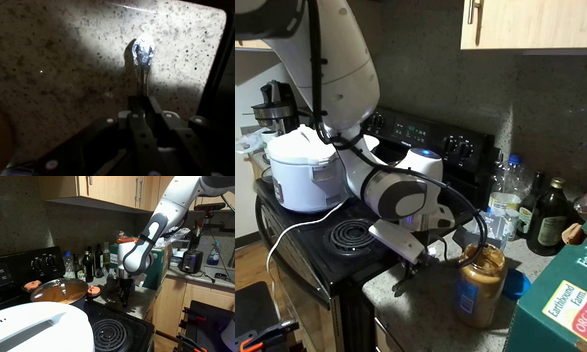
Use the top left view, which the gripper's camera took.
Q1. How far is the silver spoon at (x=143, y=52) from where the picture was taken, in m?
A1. 0.169 m

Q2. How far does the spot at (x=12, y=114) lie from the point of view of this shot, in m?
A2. 0.182 m

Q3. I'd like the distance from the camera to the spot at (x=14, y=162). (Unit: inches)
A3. 7.9 in

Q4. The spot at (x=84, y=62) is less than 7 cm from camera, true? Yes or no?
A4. No

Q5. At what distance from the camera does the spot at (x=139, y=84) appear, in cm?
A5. 17.6 cm

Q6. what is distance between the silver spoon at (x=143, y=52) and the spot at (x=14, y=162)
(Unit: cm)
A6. 18.8 cm

